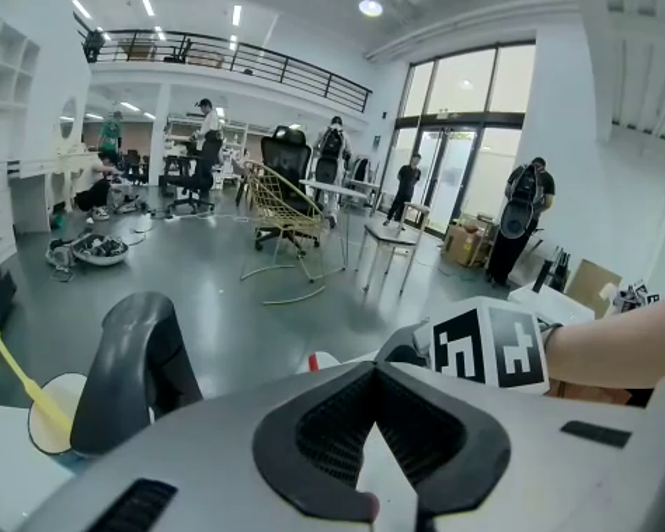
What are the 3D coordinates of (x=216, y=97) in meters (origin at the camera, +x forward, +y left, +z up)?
(3.767, 2.699, 3.629)

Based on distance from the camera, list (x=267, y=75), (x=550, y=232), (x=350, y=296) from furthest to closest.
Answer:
1. (x=267, y=75)
2. (x=550, y=232)
3. (x=350, y=296)

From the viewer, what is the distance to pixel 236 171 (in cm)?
307.1

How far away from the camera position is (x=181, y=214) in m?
2.287

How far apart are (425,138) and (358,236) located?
3.139m

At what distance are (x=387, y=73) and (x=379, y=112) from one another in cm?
113.8

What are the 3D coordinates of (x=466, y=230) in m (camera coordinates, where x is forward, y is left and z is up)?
(2.557, -1.852, 0.495)

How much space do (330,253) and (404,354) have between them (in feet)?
6.015

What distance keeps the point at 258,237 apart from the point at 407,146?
14.048 feet

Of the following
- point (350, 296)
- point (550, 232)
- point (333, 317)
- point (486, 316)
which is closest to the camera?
point (486, 316)

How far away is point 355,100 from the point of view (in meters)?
4.636

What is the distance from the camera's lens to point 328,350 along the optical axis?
967mm

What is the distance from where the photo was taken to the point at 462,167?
331.1 cm

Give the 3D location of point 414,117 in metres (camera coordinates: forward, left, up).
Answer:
(4.024, -1.775, 3.470)

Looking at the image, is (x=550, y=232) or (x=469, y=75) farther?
(x=469, y=75)

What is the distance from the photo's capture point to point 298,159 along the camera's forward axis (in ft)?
6.296

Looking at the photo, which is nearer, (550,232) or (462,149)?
(550,232)

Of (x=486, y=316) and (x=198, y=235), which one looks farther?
(x=198, y=235)

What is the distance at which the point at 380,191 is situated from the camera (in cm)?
499.0

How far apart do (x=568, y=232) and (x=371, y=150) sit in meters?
4.666

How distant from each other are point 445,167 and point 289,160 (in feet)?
10.959

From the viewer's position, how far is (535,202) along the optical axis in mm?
1446

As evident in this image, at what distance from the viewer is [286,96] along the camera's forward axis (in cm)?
404.5
